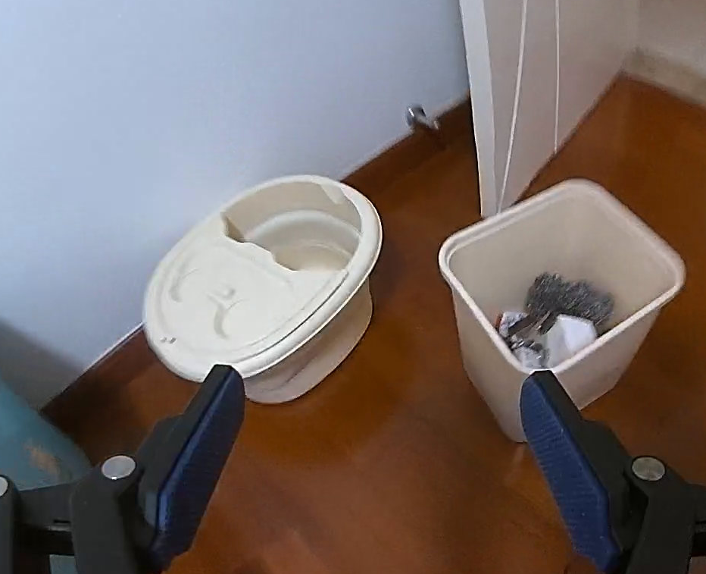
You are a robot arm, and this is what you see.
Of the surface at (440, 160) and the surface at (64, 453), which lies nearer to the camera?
the surface at (64, 453)

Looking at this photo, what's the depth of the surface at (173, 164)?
683mm

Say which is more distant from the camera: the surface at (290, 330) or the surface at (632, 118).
the surface at (632, 118)

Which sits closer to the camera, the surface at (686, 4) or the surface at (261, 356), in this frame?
the surface at (261, 356)

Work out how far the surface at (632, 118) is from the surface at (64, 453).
1395mm

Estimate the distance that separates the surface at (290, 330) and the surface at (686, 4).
2103mm

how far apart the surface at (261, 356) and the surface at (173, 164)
346mm

